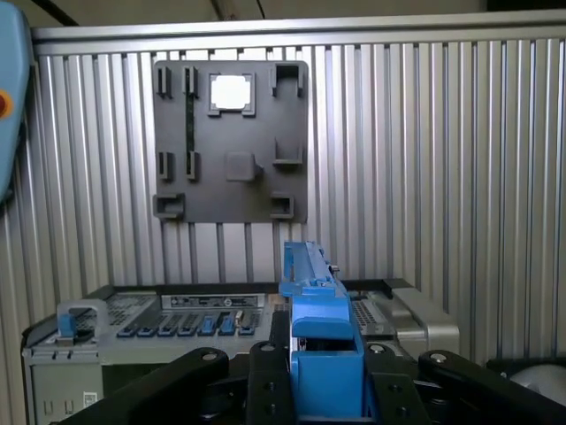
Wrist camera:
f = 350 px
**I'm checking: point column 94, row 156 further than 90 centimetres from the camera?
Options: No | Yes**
No

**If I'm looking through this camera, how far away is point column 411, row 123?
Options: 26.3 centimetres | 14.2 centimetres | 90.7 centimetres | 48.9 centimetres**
48.9 centimetres

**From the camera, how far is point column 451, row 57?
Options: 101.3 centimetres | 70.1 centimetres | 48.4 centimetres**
48.4 centimetres

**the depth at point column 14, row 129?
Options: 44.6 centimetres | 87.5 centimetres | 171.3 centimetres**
44.6 centimetres

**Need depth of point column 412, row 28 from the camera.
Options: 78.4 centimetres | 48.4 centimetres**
48.4 centimetres

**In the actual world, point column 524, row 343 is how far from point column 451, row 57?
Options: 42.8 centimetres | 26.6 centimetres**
42.8 centimetres

